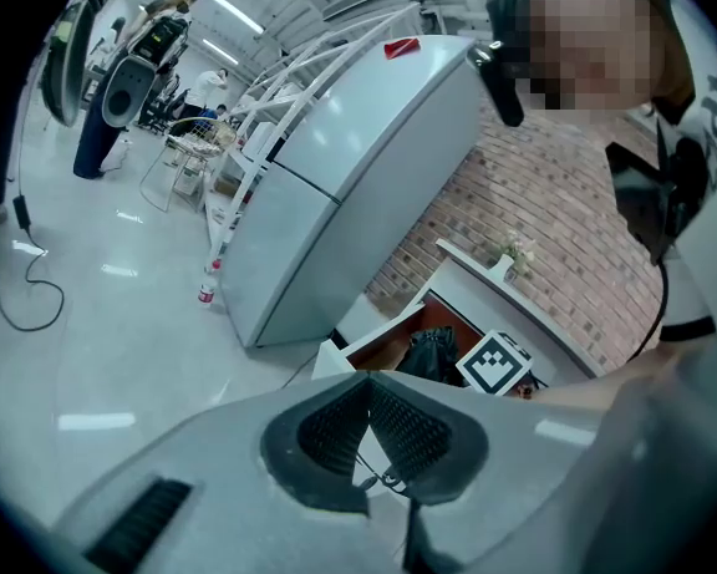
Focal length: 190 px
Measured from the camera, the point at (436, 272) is 385 millimetres away.
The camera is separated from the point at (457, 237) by 851 millimetres.
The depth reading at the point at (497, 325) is 306 millimetres.
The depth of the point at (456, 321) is 366 millimetres.
